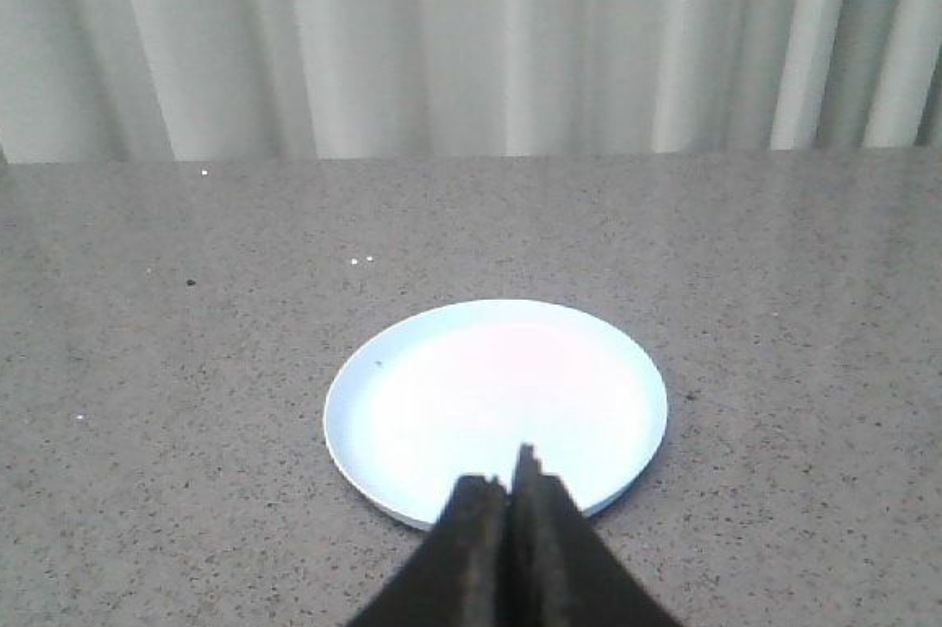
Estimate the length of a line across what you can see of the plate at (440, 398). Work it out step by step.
Actual size ~ 18.2 cm
Edge pixels: (324, 425), (665, 395)
Apparent size = sqrt((665 - 324)**2 + (425 - 395)**2) = 342 px
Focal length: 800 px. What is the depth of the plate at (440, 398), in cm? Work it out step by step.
Depth = focal length * actual size / apparent size = 800 * 18.2 / 342 = 42.6 cm
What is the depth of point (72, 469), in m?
0.43
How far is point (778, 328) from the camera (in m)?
0.50
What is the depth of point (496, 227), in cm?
62.0
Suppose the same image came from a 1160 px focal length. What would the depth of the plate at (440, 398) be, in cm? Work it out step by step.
Depth = focal length * actual size / apparent size = 1160 * 18.2 / 342 = 61.7 cm
